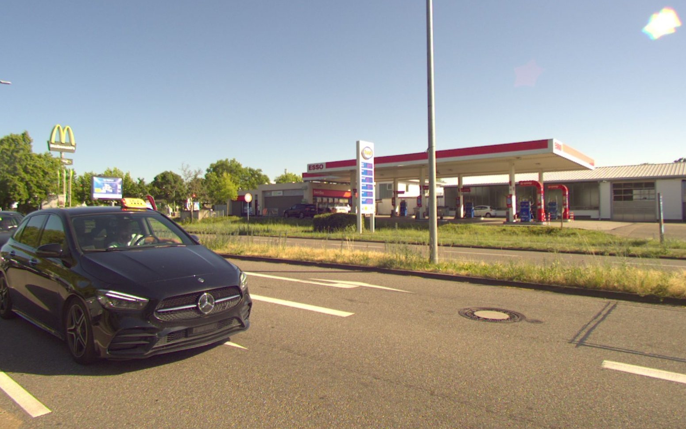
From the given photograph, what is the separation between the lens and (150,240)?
20.1ft

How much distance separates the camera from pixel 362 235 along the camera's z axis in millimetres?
30601

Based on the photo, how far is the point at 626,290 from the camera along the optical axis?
291 inches

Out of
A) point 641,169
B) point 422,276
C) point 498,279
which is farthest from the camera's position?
point 641,169

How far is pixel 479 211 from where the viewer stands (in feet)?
183

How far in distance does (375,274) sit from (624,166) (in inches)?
2338

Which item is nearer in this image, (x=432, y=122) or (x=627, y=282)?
(x=627, y=282)

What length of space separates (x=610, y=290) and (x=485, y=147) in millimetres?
28519

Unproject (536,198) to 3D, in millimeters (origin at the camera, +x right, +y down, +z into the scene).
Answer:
(18569, -1525, 44023)

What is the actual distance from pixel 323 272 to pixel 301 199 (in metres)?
45.9

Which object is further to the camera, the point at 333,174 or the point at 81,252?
the point at 333,174

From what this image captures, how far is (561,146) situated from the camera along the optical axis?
33310mm

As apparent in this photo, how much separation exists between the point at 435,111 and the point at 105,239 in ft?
23.5

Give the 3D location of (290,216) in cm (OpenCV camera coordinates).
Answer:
(-589, 16, 4872)

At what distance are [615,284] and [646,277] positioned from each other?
52cm

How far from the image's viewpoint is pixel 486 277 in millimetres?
8847

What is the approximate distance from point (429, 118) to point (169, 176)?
67742 mm

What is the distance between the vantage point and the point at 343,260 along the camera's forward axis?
10872 millimetres

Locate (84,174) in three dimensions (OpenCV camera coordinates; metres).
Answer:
(-45.61, -6.75, 74.71)

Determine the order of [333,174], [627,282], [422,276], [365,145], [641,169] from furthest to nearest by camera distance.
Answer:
[641,169] > [333,174] > [365,145] > [422,276] > [627,282]

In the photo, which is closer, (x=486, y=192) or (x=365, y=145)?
(x=365, y=145)

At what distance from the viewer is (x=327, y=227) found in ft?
108

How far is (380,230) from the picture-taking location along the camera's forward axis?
35741mm
